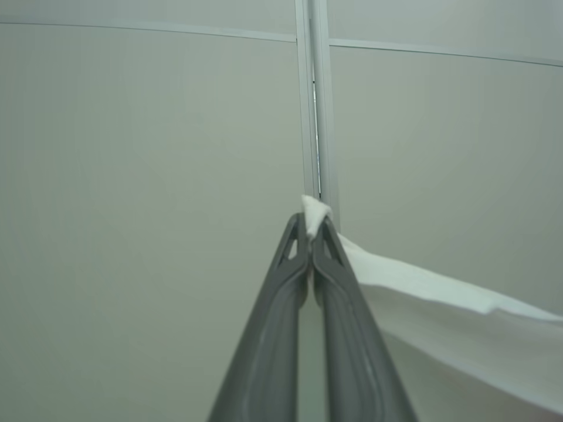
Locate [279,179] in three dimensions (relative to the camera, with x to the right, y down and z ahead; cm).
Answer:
(-0.3, -5.5, 51.0)

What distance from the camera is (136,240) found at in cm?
49.5

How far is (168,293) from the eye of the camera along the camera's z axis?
0.489 metres

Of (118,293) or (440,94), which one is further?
(440,94)

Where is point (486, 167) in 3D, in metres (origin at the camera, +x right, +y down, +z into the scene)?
(0.409, -0.087, 0.525)

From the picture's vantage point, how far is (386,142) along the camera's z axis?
1.715 feet

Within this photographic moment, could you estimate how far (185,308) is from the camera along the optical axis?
0.488 metres

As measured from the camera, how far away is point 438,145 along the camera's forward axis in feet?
1.729

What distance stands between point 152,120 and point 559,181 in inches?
31.86

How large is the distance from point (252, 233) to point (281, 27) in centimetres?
39.0

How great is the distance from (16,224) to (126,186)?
6.99 inches

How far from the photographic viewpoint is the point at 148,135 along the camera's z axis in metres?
0.504

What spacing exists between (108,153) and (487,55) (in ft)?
2.480

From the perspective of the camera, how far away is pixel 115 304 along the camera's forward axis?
49.1cm

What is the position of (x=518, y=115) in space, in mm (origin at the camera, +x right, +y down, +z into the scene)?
(497, -201, 537)

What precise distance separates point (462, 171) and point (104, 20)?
0.707 m

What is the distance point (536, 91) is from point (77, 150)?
896 mm

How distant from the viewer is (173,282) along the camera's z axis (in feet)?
1.608

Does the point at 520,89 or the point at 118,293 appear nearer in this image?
the point at 118,293

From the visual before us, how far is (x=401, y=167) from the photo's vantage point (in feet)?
1.710

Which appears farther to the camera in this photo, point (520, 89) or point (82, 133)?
point (520, 89)
